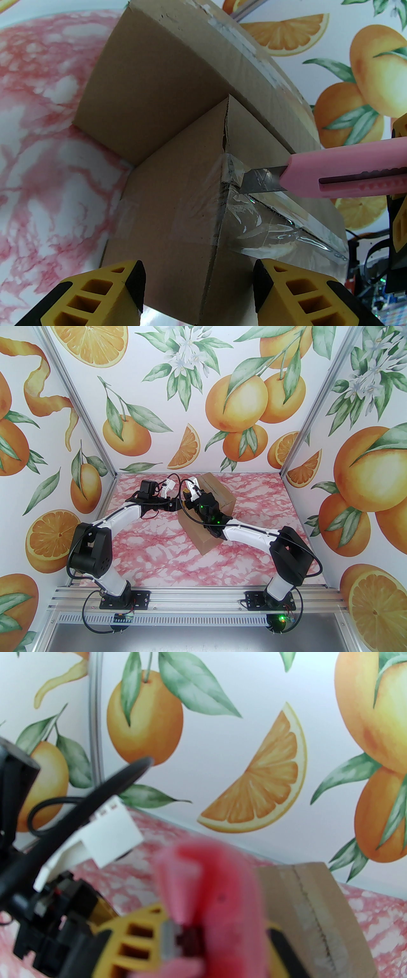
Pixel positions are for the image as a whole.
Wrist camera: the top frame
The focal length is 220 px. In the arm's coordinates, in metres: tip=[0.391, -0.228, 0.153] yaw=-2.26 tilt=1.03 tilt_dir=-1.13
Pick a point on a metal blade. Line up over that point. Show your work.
Metal blade: pixel (260, 181)
Where the gripper would land: (186, 263)
Error right in the image: about 0.018 m
Error up in the image: about 0.034 m
Image right, in the arm's axes = (cos(yaw), sin(yaw)) = (cos(-2.26), sin(-2.26)) = (-0.636, -0.772)
Image up, in the arm's axes = (-sin(yaw), cos(yaw)) = (0.772, -0.636)
Move = error right * image right + error up * image up = 0.018 * (-0.636, -0.772) + 0.034 * (0.772, -0.636) = (0.015, -0.036) m
Goal = tip + move = (0.391, -0.228) + (0.015, -0.036) = (0.406, -0.264) m
Distance to move = sqrt(0.015^2 + (-0.036)^2) = 0.039 m
Already lined up (within 0.02 m)? 0.039 >= 0.02, so no
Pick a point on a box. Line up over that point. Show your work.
Box: pixel (165, 105)
Where the gripper would land: (186, 263)
Error right in the image: about 0.001 m
Error up in the image: about 0.111 m
Image right, in the arm's axes = (cos(yaw), sin(yaw)) = (cos(-2.26), sin(-2.26)) = (-0.636, -0.772)
Image up, in the arm's axes = (-sin(yaw), cos(yaw)) = (0.772, -0.636)
Move = error right * image right + error up * image up = 0.001 * (-0.636, -0.772) + 0.111 * (0.772, -0.636) = (0.085, -0.071) m
Goal = tip + move = (0.391, -0.228) + (0.085, -0.071) = (0.476, -0.299) m
Distance to move = sqrt(0.085^2 + (-0.071)^2) = 0.111 m
Already lined up (within 0.02 m)? 0.111 >= 0.02, so no
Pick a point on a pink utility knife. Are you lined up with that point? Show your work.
Pink utility knife: pixel (343, 172)
Where the gripper would land: (186, 263)
Error right in the image: about 0.014 m
Error up in the image: about 0.024 m
Image right, in the arm's axes = (cos(yaw), sin(yaw)) = (cos(-2.26), sin(-2.26)) = (-0.636, -0.772)
Image up, in the arm's axes = (-sin(yaw), cos(yaw)) = (0.772, -0.636)
Move = error right * image right + error up * image up = 0.014 * (-0.636, -0.772) + 0.024 * (0.772, -0.636) = (0.010, -0.026) m
Goal = tip + move = (0.391, -0.228) + (0.010, -0.026) = (0.401, -0.254) m
Distance to move = sqrt(0.010^2 + (-0.026)^2) = 0.028 m
Lined up (within 0.02 m)? 0.028 >= 0.02, so no
